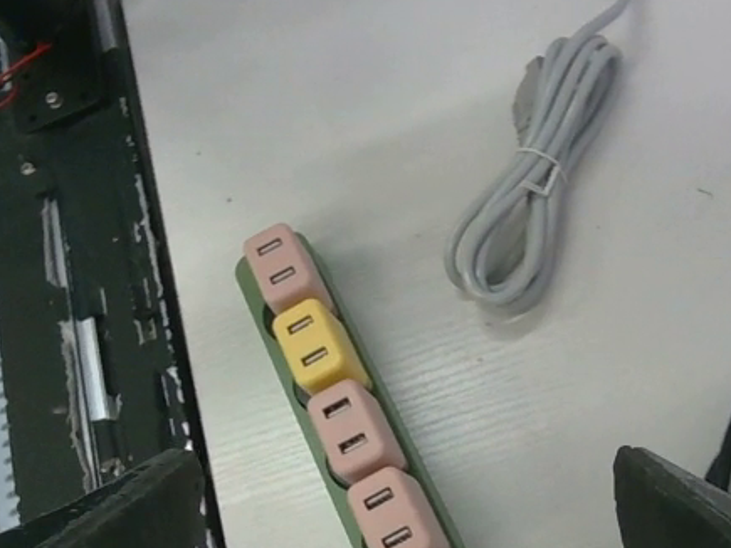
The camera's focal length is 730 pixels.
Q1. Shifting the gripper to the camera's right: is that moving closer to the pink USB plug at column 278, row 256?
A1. no

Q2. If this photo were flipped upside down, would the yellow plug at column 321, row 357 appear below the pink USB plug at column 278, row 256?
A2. no

